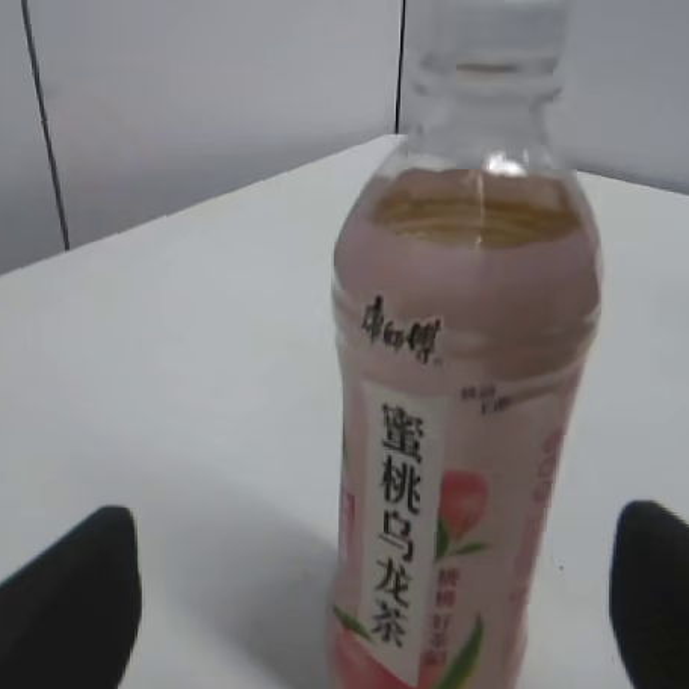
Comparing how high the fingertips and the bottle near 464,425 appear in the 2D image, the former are lower.
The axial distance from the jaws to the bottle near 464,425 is 51 millimetres.
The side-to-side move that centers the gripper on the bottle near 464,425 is 21 millimetres to the right.
